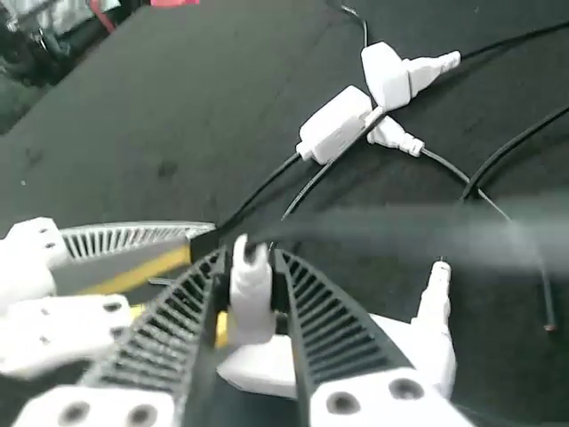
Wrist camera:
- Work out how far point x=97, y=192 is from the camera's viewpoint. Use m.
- 0.367 m
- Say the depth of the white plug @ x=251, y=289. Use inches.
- 4.5 in
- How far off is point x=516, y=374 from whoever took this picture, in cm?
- 16.6 cm
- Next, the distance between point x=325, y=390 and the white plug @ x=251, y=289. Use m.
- 0.043 m
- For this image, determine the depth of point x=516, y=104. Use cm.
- 24.5 cm
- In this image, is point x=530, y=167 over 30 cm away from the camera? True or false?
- False
